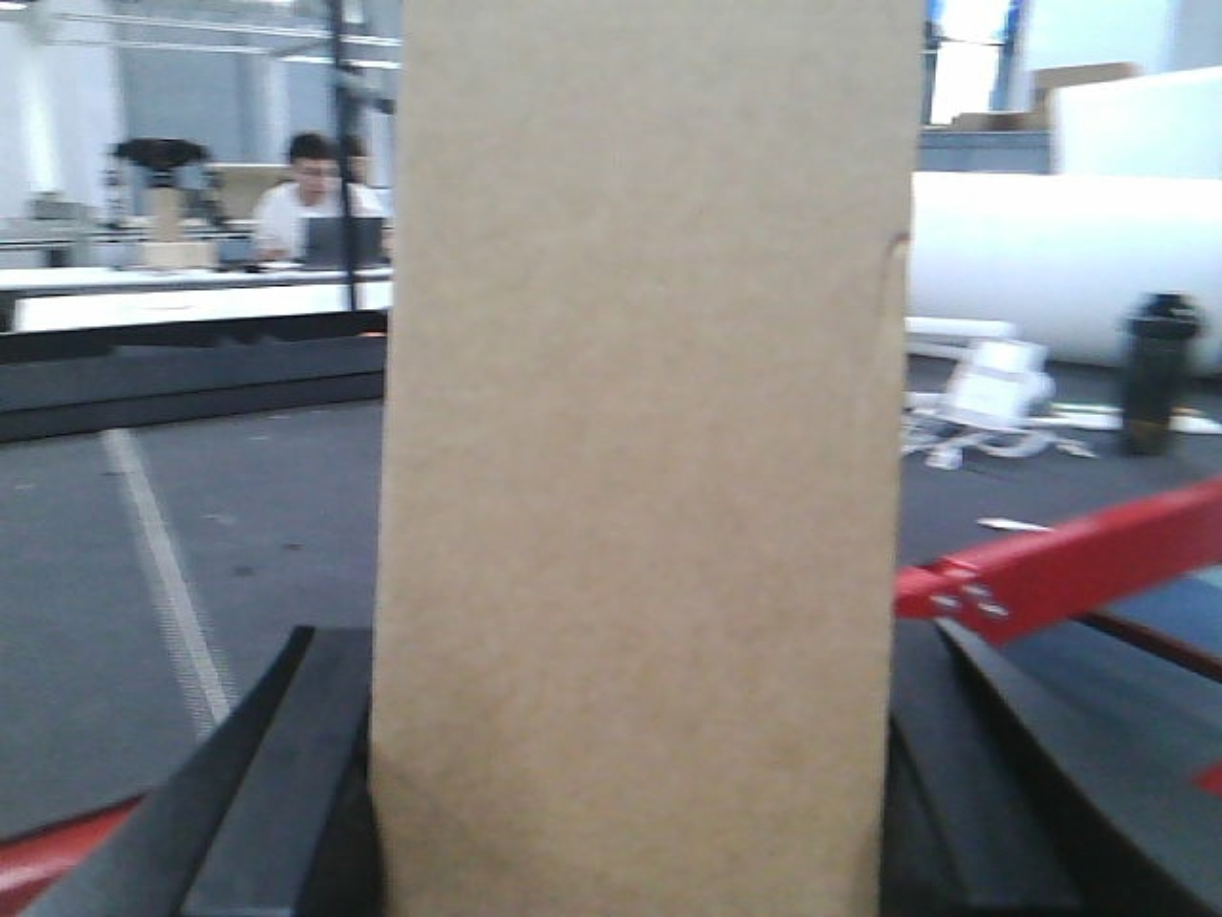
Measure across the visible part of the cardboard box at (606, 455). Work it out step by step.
Actual size ~ 5.1 cm
Edges: (385, 446), (898, 469)
Size in pixels = sqrt((898 - 385)**2 + (469 - 446)**2) = 514 px
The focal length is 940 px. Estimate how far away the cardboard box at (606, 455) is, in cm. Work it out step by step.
Distance from the camera = focal length * actual size / size in pixels = 940 * 5.1 / 514 = 9.3 cm
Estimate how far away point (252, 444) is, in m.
1.192
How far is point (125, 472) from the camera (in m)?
1.089
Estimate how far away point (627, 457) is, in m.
0.093
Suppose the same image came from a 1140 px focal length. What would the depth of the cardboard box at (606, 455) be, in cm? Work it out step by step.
Distance from the camera = focal length * actual size / size in pixels = 1140 * 5.1 / 514 = 11.3 cm
